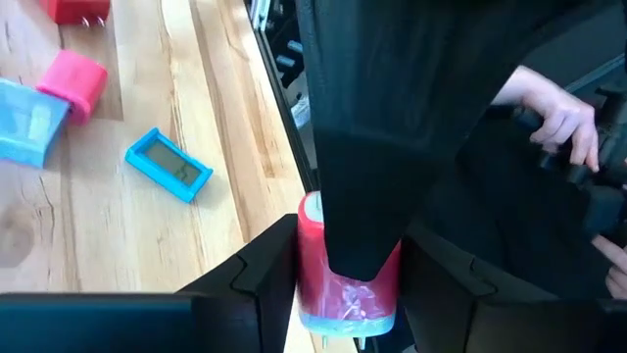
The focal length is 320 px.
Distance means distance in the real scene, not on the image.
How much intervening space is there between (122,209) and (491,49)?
0.857ft

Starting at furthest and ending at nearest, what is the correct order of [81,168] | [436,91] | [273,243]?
[81,168] → [273,243] → [436,91]

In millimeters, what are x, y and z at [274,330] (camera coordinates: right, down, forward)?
(-9, 34, 71)

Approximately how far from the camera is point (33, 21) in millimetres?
264

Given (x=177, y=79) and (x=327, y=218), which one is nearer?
(x=327, y=218)

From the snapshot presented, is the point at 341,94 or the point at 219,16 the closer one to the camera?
the point at 341,94

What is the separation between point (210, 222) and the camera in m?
0.279

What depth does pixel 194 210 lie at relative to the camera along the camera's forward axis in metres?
0.275

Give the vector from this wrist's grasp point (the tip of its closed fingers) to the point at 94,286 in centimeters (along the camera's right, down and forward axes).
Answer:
(-15.5, 5.2, 9.6)

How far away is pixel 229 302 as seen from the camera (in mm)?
46

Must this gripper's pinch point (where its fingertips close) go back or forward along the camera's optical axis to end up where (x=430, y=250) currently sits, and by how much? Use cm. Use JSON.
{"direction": "back", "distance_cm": 3.2}

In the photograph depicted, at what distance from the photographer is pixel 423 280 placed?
8.0 centimetres

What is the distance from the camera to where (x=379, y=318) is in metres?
0.087

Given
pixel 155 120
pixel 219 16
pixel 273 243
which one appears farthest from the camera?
pixel 219 16

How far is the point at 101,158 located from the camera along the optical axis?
24.6cm

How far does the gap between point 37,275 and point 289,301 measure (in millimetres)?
194

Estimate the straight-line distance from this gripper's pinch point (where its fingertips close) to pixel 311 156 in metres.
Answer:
0.306

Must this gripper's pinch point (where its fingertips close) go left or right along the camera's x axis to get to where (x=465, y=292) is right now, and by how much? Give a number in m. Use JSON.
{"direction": "right", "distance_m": 0.019}

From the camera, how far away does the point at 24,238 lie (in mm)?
194

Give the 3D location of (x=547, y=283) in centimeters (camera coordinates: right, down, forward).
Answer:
(42.3, 19.2, 57.3)

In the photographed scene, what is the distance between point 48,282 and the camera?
19.2 cm

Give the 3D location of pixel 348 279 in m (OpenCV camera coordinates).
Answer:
(0.009, 0.027, 0.085)

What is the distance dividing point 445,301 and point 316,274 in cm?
3.3

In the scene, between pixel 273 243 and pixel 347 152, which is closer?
pixel 347 152

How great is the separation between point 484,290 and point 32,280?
24.2 centimetres

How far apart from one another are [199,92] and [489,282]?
34.4 centimetres

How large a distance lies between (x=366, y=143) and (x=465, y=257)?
38 mm
